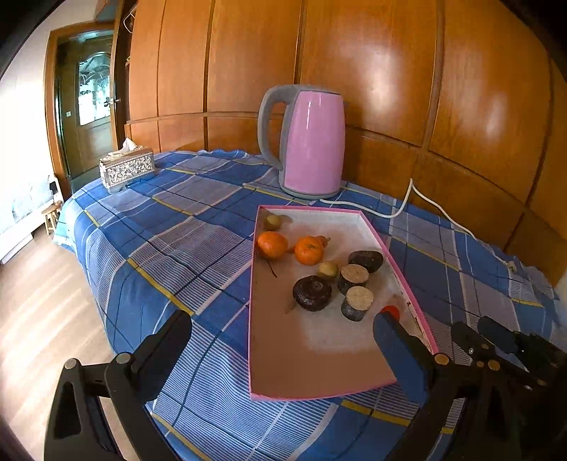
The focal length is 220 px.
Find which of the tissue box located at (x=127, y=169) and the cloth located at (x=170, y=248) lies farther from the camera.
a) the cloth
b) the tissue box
b)
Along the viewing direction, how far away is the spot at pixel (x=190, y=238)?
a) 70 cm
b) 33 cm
b)
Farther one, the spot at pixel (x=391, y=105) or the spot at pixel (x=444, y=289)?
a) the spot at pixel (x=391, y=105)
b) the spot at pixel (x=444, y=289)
a)
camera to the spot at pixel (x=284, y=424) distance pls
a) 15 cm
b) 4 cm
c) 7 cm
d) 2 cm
a)
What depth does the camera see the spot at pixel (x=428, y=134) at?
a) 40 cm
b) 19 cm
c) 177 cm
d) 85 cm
a)
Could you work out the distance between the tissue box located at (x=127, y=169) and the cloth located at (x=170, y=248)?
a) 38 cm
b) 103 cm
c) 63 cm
a)
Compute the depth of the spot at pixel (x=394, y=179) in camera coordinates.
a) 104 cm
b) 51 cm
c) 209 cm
b)
